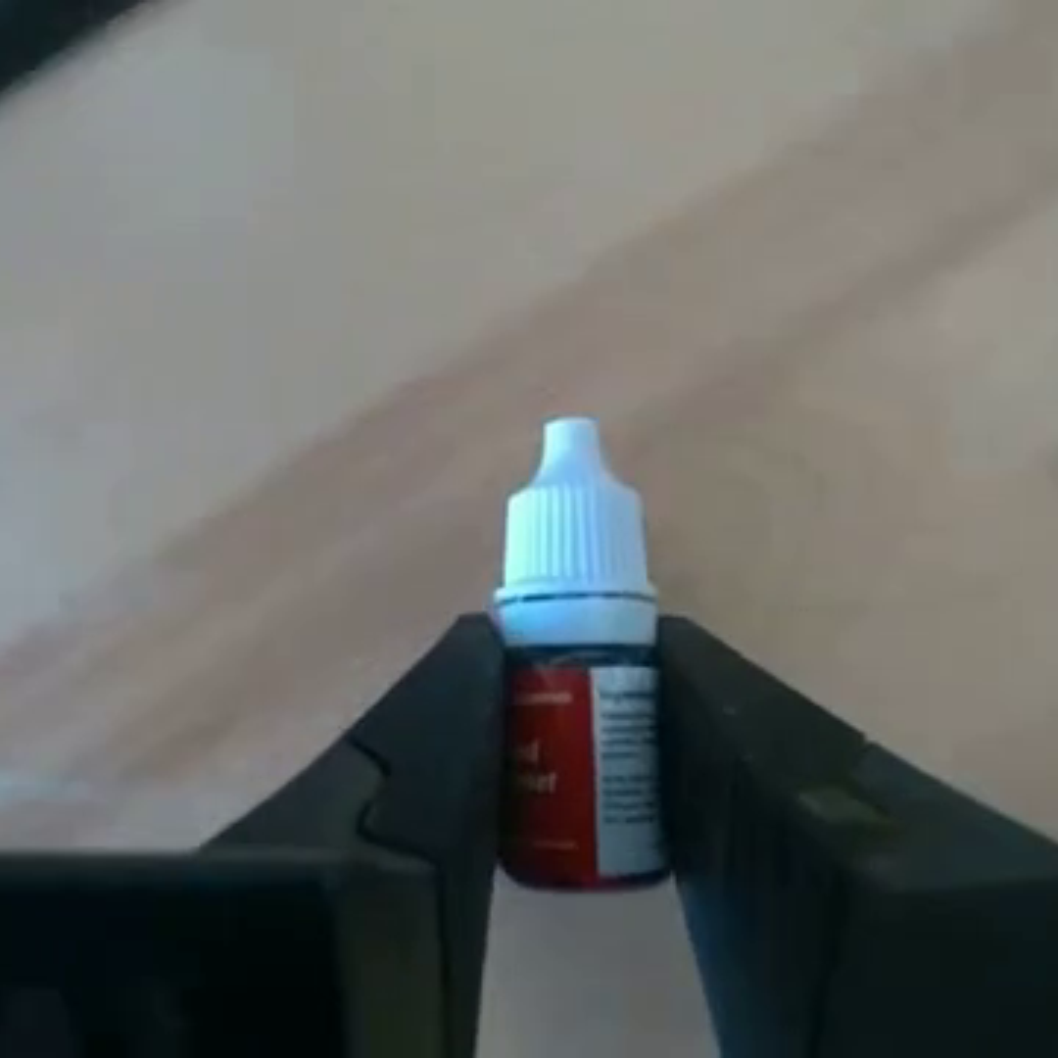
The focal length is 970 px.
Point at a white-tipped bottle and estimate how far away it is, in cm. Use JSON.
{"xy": [577, 601], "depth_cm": 9.5}
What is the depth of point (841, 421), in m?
0.115
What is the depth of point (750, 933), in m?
0.074
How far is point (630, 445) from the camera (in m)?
0.117
